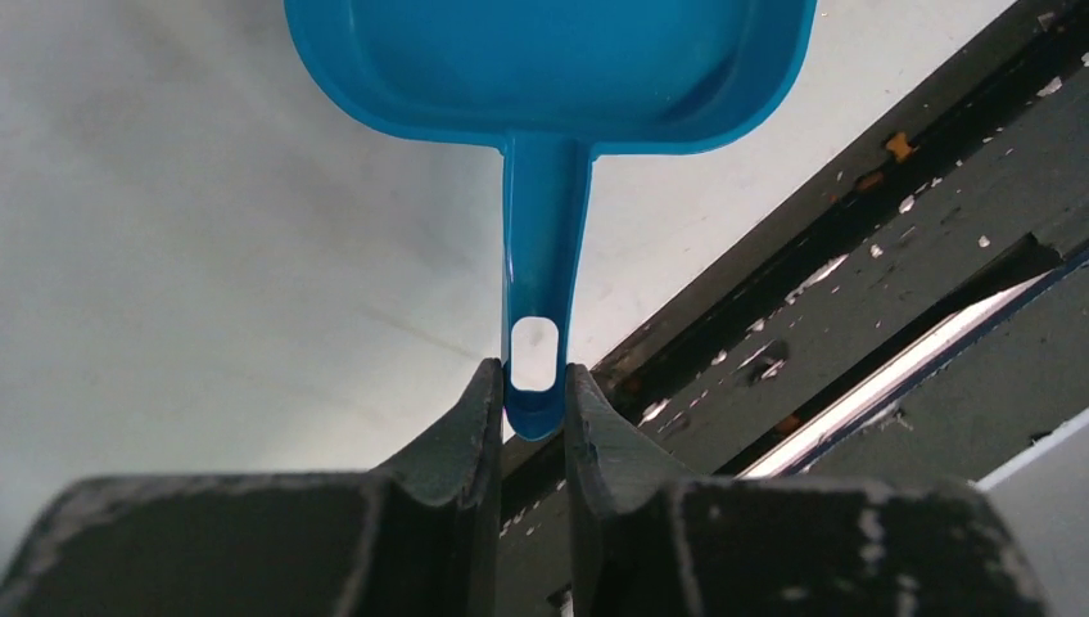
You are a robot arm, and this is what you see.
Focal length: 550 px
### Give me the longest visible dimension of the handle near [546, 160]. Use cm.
approximately 7.6 centimeters

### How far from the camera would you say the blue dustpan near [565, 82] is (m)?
approximately 0.142 meters

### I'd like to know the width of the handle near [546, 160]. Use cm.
approximately 1.7 centimeters

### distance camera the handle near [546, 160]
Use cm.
approximately 12.8 centimeters

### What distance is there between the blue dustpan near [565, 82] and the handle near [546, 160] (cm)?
approximately 2.8 centimeters

